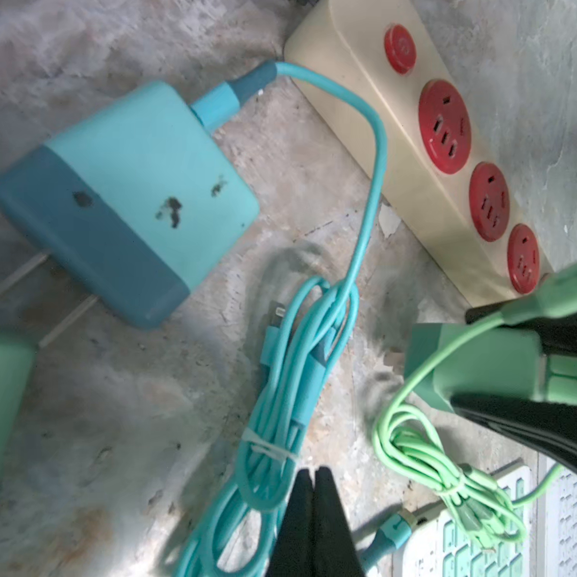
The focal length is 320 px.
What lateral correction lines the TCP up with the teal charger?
41 millimeters left.
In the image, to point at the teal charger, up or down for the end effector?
Up.
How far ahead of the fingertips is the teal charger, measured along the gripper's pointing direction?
11 millimeters.
